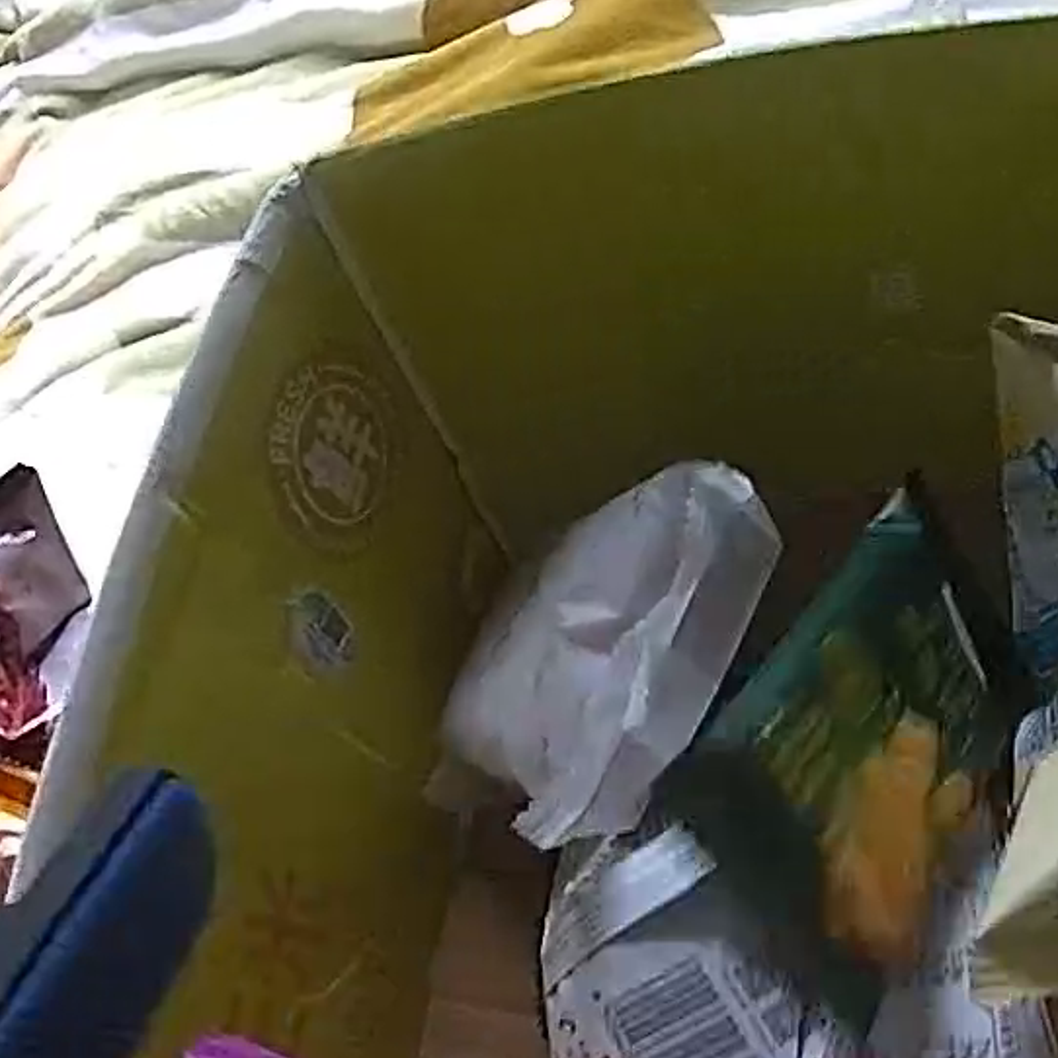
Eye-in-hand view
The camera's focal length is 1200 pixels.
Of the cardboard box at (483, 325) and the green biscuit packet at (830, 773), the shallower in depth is the green biscuit packet.
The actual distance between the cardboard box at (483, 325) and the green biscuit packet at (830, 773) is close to 0.137 m.
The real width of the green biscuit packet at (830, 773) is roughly 0.045 m.
